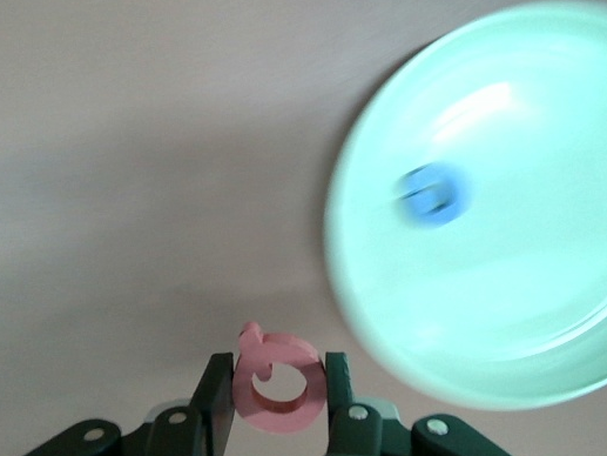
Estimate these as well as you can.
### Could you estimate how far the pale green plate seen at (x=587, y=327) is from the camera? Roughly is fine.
24 cm

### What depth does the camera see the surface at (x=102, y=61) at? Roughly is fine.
22 cm

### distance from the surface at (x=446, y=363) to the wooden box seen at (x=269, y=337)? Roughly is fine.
not in frame

